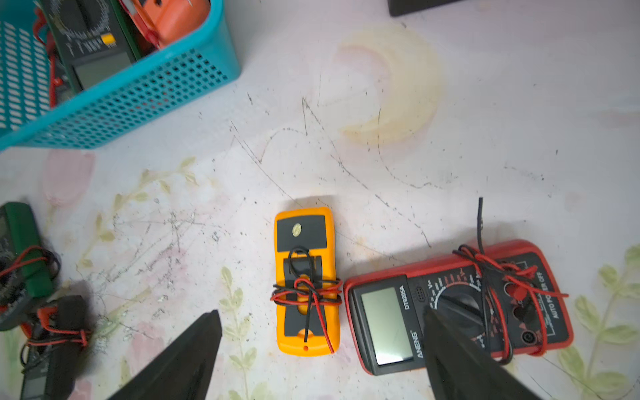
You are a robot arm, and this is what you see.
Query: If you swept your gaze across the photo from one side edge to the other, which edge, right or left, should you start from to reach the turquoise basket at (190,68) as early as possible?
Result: left
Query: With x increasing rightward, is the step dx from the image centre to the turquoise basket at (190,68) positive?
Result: no
